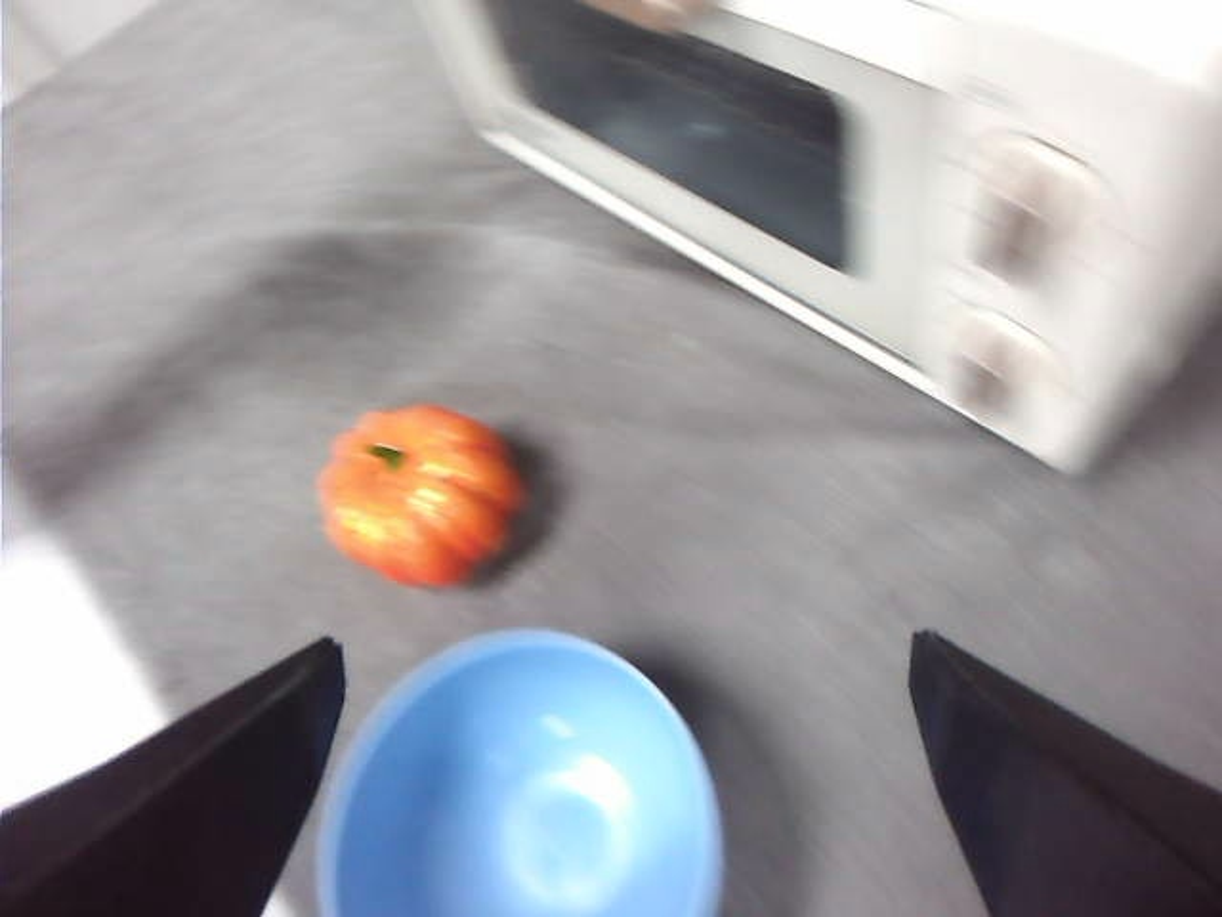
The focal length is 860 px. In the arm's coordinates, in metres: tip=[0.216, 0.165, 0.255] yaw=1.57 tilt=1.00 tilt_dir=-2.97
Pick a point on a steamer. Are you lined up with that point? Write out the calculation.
Steamer: at (802, 172)
Going straight down, the gripper lands at: (779, 901)
Error right in the picture ≈ 0.041 m
Error up in the picture ≈ 0.231 m
Picture right, in the arm's axes = (cos(yaw), sin(yaw)) = (cos(1.57), sin(1.57)) = (0.001, 1.000)
Picture up, in the arm's axes = (-sin(yaw), cos(yaw)) = (-1.000, 0.001)
Move = error right · picture right + error up · picture up = 0.041 · (0.001, 1.000) + 0.231 · (-1.000, 0.001) = (-0.231, 0.041) m
New position = tip + move = (0.216, 0.165) + (-0.231, 0.041) = (-0.015, 0.206) m
Length of the move = √((-0.231)² + 0.041²) = 0.235 m
Lined up (within 0.02 m)? 0.235 ≥ 0.02, so no
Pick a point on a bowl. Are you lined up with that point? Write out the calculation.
Bowl: at (522, 772)
Going straight down, the gripper lands at: (779, 901)
Error right in the picture ≈ -0.098 m
Error up in the picture ≈ 0.048 m
Picture right, in the arm's axes = (cos(yaw), sin(yaw)) = (cos(1.57), sin(1.57)) = (0.001, 1.000)
Picture up, in the arm's axes = (-sin(yaw), cos(yaw)) = (-1.000, 0.001)
Move = error right · picture right + error up · picture up = -0.098 · (0.001, 1.000) + 0.048 · (-1.000, 0.001) = (-0.048, -0.098) m
New position = tip + move = (0.216, 0.165) + (-0.048, -0.098) = (0.168, 0.067) m
Length of the move = √((-0.048)² + (-0.098)²) = 0.109 m
Lined up (within 0.02 m)? 0.109 ≥ 0.02, so no
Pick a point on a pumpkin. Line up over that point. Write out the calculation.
Pumpkin: at (419, 491)
Going straight down, the gripper lands at: (779, 901)
Error right in the picture ≈ -0.134 m
Error up in the picture ≈ 0.151 m
Picture right, in the arm's axes = (cos(yaw), sin(yaw)) = (cos(1.57), sin(1.57)) = (0.001, 1.000)
Picture up, in the arm's axes = (-sin(yaw), cos(yaw)) = (-1.000, 0.001)
Move = error right · picture right + error up · picture up = -0.134 · (0.001, 1.000) + 0.151 · (-1.000, 0.001) = (-0.151, -0.134) m
New position = tip + move = (0.216, 0.165) + (-0.151, -0.134) = (0.065, 0.031) m
Length of the move = √((-0.151)² + (-0.134)²) = 0.202 m
Already lined up (within 0.02 m)? 0.202 ≥ 0.02, so no
